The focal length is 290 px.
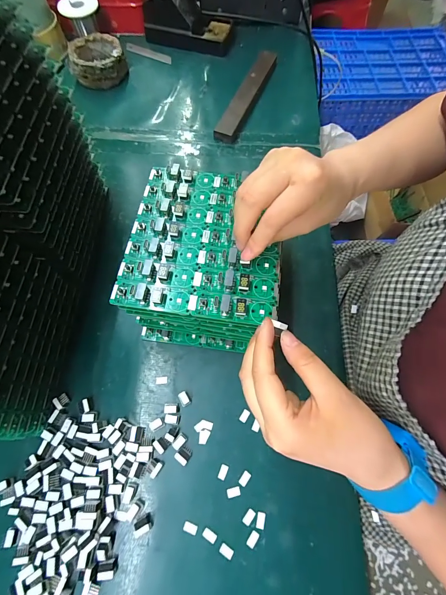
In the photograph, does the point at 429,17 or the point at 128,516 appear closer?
the point at 128,516

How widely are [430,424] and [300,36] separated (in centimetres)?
63.5

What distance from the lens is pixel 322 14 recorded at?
1044 mm

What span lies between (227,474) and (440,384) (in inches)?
7.73

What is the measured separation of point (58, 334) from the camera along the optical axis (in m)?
0.312

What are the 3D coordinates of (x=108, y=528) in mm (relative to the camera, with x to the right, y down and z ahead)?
(-99, 198, 268)

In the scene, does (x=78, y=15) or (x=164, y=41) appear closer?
(x=78, y=15)

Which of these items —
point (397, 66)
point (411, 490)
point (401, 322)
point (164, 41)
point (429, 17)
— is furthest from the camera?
point (429, 17)

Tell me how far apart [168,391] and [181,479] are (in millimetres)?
78

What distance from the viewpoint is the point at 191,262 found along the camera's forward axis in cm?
25.5

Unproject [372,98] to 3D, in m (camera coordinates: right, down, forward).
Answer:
(0.492, -0.659, 0.912)

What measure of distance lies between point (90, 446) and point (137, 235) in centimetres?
20.3

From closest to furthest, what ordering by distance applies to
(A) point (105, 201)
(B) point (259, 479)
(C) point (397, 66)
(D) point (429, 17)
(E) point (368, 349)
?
(E) point (368, 349) → (B) point (259, 479) → (A) point (105, 201) → (C) point (397, 66) → (D) point (429, 17)

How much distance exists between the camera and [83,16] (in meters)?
0.439

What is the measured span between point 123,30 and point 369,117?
84.3cm

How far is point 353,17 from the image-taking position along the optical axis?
3.570 feet

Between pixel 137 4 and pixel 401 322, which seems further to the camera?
pixel 137 4

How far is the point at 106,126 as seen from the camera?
1.426 ft

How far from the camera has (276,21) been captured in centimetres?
49.7

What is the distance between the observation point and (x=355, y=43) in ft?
3.218

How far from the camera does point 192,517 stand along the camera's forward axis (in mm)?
275

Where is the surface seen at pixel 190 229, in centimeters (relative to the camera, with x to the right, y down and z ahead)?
(-3.0, -6.4, 26.7)

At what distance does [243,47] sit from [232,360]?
55.3 cm
